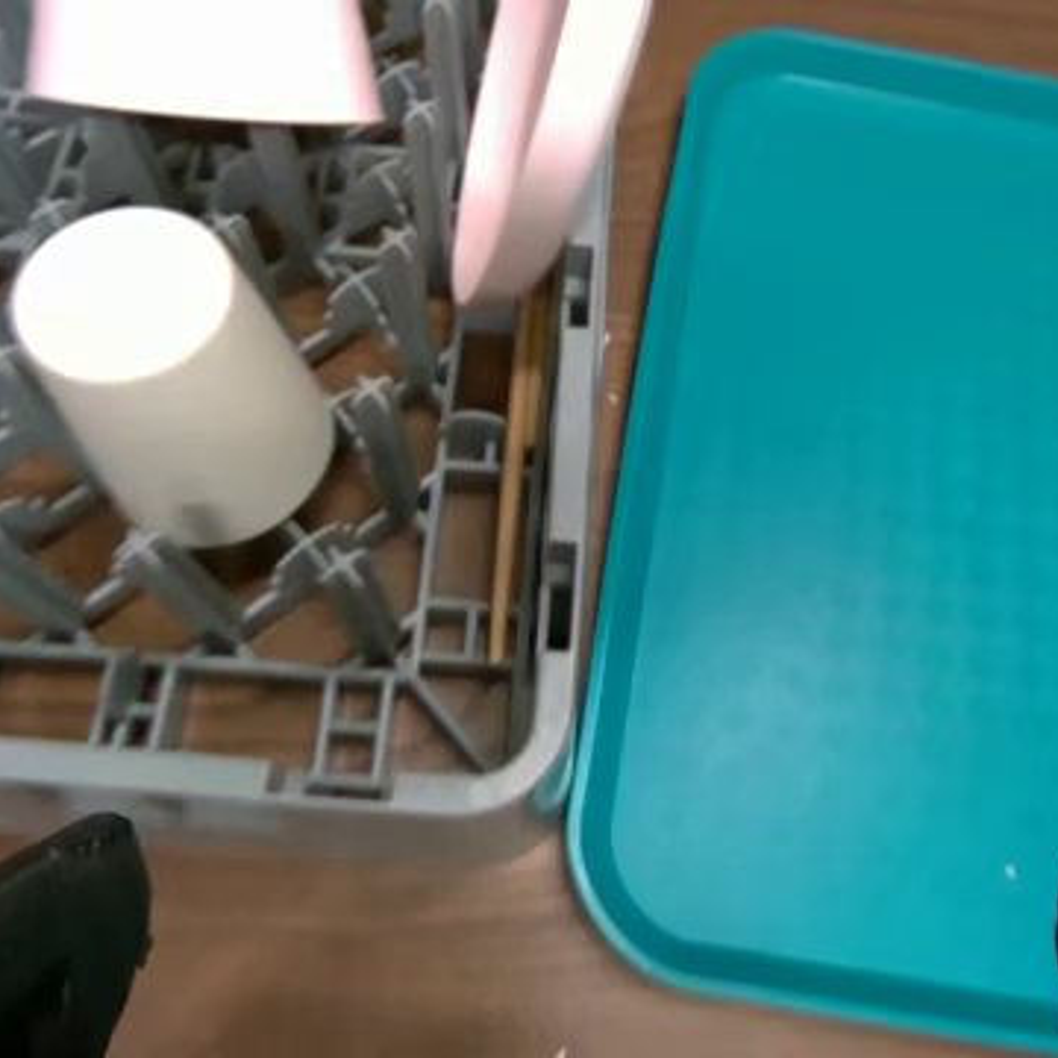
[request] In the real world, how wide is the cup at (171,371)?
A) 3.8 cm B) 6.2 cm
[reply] B)
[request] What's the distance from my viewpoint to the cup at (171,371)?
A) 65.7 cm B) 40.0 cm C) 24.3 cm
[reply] C)
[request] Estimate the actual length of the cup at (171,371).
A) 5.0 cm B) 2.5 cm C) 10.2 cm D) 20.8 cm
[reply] C)
